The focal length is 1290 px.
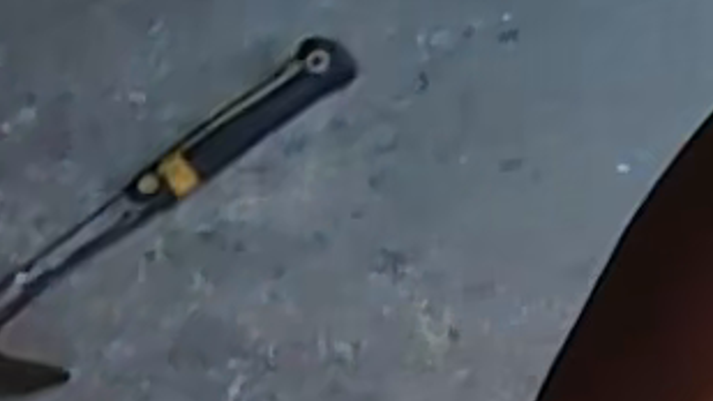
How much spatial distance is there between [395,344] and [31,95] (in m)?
0.318

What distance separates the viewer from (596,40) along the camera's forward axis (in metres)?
0.954

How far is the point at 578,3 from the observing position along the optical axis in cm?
96.0

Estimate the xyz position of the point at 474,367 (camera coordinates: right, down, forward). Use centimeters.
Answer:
(7.7, 10.9, 84.3)

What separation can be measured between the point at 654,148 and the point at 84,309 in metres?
0.407

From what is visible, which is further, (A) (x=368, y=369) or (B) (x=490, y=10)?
(B) (x=490, y=10)

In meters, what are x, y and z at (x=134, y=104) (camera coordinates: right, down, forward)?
(-0.157, -0.068, 0.942)

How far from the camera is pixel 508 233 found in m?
0.889

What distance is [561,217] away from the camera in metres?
0.890

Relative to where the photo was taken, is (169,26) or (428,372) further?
(169,26)

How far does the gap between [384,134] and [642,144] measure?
0.185 meters

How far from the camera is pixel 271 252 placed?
2.903 ft

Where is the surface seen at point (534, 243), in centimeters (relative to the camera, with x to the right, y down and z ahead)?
(12.2, 3.0, 88.2)

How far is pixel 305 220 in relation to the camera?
89.5 centimetres

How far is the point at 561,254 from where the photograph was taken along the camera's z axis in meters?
0.877

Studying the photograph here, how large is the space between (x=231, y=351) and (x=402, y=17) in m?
0.273

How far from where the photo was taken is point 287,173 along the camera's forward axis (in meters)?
0.907

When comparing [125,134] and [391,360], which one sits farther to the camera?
[125,134]

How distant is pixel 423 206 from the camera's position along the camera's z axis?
2.950ft

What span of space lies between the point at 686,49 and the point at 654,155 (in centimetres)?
9.7

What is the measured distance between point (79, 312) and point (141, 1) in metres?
0.240
